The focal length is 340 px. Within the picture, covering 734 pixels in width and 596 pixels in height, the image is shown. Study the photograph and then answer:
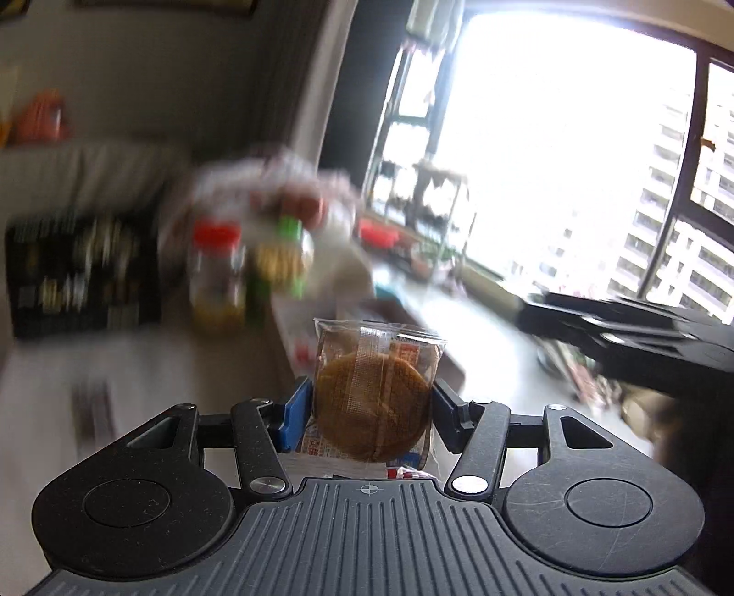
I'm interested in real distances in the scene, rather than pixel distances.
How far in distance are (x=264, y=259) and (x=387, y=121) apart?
326.5cm

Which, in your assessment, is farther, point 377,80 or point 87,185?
point 377,80

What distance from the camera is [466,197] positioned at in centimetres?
224.1

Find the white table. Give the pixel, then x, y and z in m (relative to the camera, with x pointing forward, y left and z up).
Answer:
(137, 375), at (0.329, 0.270, -0.086)

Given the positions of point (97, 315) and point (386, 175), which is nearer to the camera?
point (97, 315)

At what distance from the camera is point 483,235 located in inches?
101.75

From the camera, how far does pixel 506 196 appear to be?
241.3 centimetres

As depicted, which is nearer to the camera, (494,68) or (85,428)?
(85,428)

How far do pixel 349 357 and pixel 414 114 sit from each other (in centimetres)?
317.8

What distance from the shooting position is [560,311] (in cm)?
15.6

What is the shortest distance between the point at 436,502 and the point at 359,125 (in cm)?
121.4

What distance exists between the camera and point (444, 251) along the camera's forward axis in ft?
8.265

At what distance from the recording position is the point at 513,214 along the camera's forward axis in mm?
2401

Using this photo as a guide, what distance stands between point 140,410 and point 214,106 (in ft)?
3.603

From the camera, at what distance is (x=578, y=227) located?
2034 mm

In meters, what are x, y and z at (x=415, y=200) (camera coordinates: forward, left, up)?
(2.642, -0.381, 0.811)

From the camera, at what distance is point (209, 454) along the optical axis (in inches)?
10.94

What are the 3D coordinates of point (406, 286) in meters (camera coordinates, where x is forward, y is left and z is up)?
(2.352, -0.268, 0.105)

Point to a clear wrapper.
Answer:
(374, 404)

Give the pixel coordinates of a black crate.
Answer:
[82,279]

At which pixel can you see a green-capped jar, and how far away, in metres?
[285, 261], 0.463 metres

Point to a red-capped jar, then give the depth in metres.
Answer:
(215, 274), 0.411 metres
